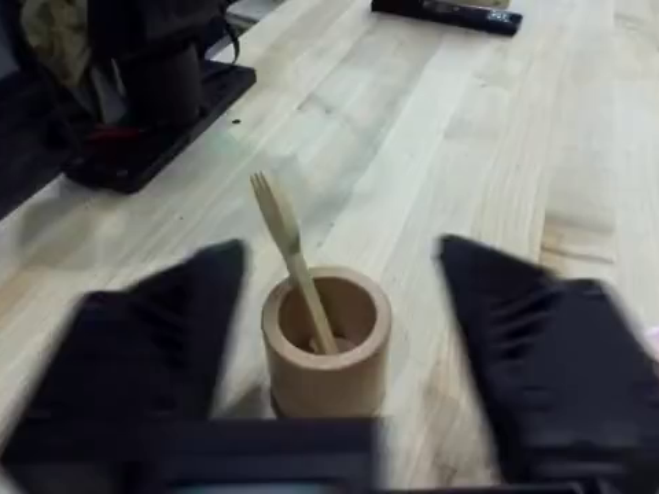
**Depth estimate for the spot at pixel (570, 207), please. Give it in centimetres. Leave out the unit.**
35.7

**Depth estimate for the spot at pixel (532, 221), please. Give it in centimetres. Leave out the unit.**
34.7

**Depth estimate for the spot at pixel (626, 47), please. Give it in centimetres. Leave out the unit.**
55.4

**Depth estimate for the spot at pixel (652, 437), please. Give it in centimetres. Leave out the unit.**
9.6

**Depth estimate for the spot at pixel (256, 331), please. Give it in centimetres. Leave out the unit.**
28.6

